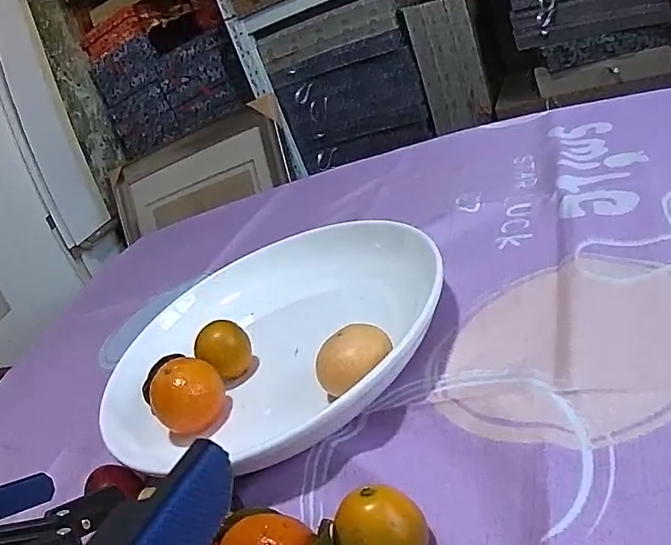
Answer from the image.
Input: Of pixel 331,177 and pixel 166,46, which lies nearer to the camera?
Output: Pixel 331,177 is nearer.
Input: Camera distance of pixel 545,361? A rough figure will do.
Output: 0.27 m.
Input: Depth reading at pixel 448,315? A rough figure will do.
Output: It's 0.34 m away.
